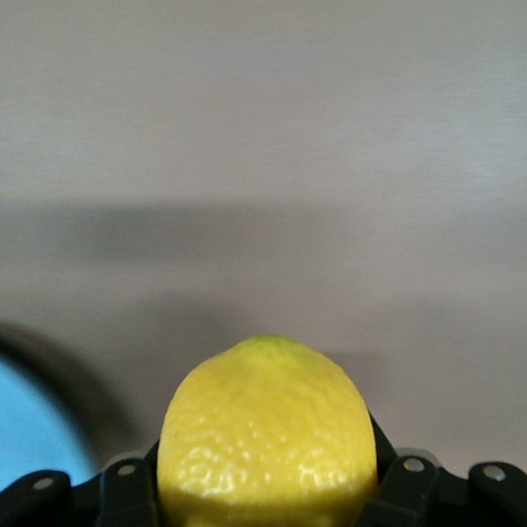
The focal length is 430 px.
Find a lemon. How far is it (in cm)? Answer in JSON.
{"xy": [269, 441], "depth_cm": 10.6}
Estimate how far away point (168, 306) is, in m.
0.222
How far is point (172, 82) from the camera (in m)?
0.202
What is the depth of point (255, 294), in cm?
22.0
